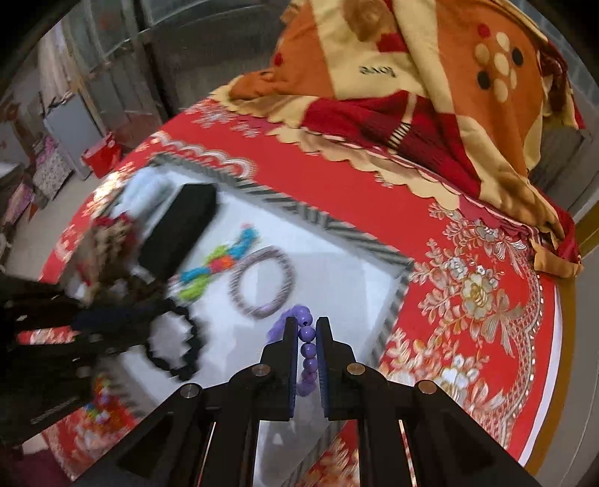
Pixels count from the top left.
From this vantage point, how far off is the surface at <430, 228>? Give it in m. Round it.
about 0.23 m

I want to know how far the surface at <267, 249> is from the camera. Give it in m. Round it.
about 0.21 m

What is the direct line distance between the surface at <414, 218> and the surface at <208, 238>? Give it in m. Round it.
about 0.22 m

